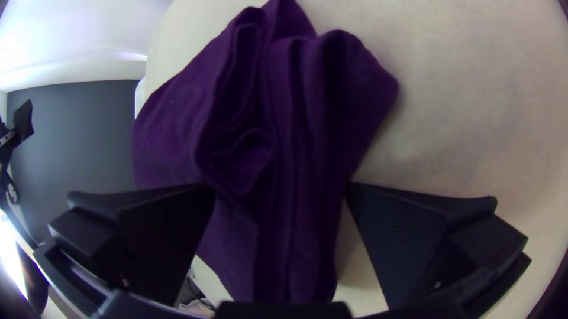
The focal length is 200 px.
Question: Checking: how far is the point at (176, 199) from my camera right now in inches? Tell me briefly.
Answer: 2.6 inches from the camera.

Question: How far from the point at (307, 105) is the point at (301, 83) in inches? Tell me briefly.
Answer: Roughly 0.4 inches in a straight line.

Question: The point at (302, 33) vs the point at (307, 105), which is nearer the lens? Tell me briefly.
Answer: the point at (307, 105)

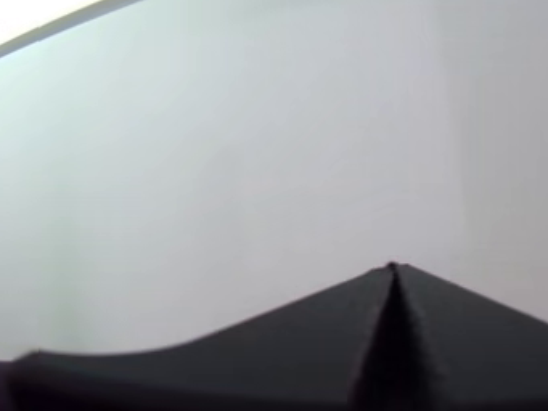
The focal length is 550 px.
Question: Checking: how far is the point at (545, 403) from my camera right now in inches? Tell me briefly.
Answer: 1.4 inches from the camera.

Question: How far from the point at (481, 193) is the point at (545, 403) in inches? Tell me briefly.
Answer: Roughly 28.2 inches in a straight line.

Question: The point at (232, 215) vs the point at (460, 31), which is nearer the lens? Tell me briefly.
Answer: the point at (460, 31)

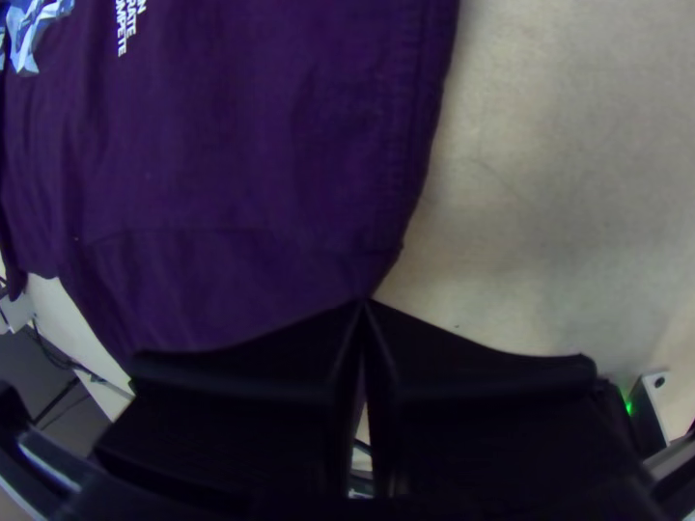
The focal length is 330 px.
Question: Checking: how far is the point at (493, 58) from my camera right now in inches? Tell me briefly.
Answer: 3.1 inches from the camera.

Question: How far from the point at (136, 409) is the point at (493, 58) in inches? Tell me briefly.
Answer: Roughly 4.7 inches in a straight line.

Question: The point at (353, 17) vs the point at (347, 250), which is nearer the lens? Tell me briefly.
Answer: the point at (353, 17)

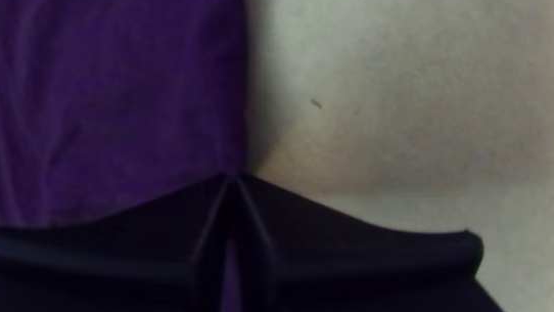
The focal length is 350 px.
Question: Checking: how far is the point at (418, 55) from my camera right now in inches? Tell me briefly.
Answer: 3.5 inches from the camera.

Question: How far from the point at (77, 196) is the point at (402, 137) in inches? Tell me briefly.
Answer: Roughly 5.2 inches in a straight line.

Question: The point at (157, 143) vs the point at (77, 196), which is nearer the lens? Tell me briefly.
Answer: the point at (157, 143)

